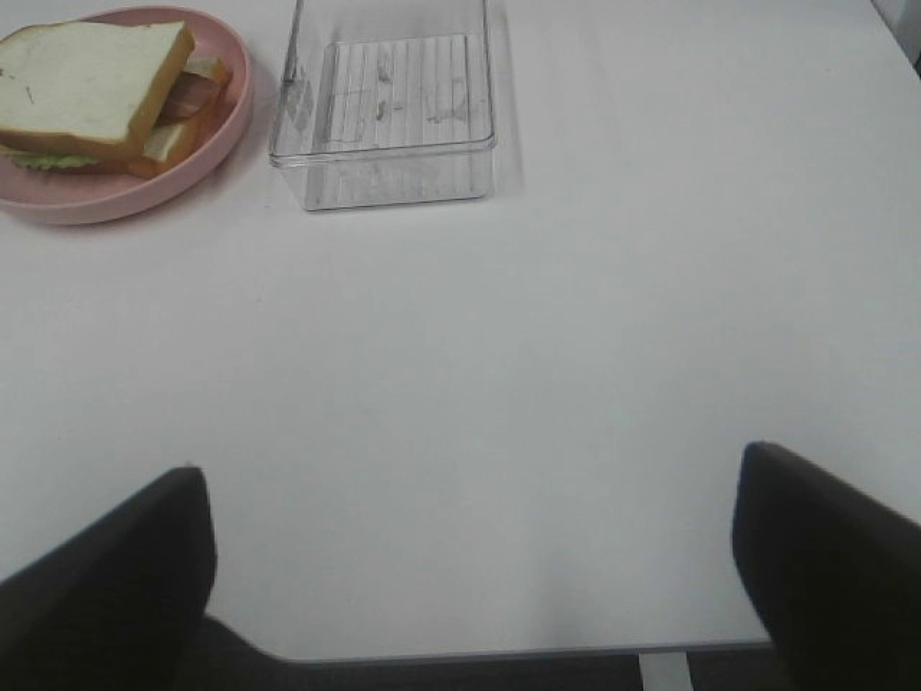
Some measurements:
Before grasping the crust @ (39, 143), should you move the gripper right? no
Gripper-frame vertical error to the crust @ (39, 143)? (in cm) up by 1.4 cm
Project the fingertip-to-crust @ (39, 143) vector onto the approach axis: how long is it? (in cm) 36.0 cm
